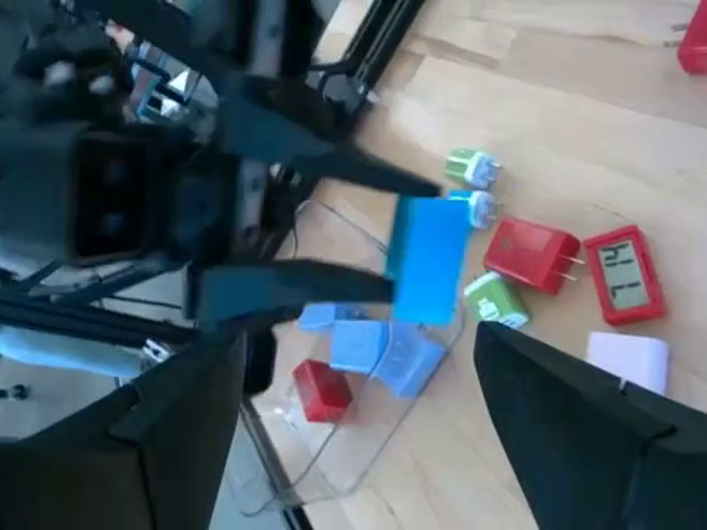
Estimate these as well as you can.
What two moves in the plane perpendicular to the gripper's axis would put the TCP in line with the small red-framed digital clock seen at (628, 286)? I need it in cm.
19.4cm to the right / 7.0cm down.

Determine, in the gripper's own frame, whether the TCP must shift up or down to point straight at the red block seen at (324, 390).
Down.

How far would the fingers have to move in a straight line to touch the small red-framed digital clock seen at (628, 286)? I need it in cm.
28.4cm.

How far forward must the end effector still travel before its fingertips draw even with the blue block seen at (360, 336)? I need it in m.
0.277m.

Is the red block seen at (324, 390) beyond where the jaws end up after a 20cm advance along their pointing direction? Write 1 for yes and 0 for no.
1

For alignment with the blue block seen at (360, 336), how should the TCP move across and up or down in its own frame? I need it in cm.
2.3cm to the right / 15.4cm down.

